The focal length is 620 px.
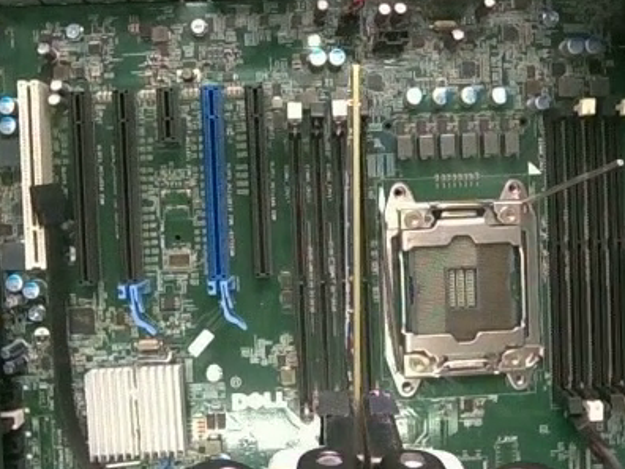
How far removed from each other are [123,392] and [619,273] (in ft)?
0.803

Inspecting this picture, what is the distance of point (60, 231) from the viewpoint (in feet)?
0.933

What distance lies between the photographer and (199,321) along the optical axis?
0.987ft

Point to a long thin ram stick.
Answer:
[359, 262]

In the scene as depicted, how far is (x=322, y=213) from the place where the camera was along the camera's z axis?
29.8 centimetres

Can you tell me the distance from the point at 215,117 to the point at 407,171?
9.5cm

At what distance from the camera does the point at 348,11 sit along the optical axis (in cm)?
27.4

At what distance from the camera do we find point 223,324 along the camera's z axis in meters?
0.302

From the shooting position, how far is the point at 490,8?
29.3cm

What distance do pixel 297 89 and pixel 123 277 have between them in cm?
12.1

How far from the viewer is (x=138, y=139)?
11.60 inches

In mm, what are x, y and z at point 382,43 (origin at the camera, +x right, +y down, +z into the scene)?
(33, -89, 285)

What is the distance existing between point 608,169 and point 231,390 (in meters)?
0.213

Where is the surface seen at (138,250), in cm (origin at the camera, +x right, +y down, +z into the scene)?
(-8.2, 0.7, 29.4)

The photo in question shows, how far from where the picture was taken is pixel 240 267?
0.300 meters

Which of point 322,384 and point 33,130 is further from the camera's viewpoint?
point 322,384

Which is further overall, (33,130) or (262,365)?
(262,365)
